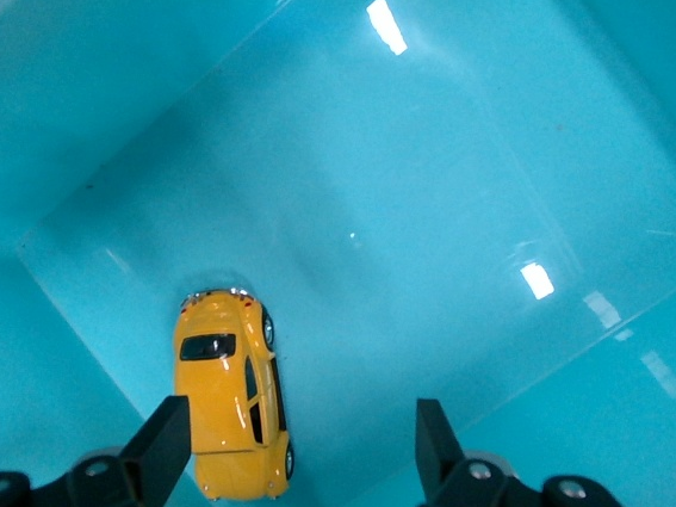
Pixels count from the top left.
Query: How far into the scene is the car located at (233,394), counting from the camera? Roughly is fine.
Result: 0.21 meters
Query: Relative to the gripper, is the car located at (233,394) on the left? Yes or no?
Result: yes
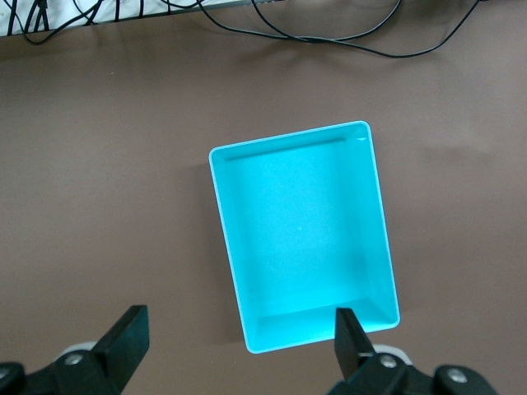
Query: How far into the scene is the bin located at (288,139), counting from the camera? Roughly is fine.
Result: 0.49 meters
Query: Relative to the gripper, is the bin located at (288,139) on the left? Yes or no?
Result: no
